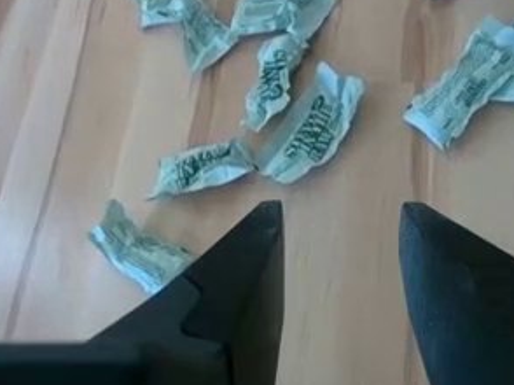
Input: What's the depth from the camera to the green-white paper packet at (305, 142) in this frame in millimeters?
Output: about 252 mm
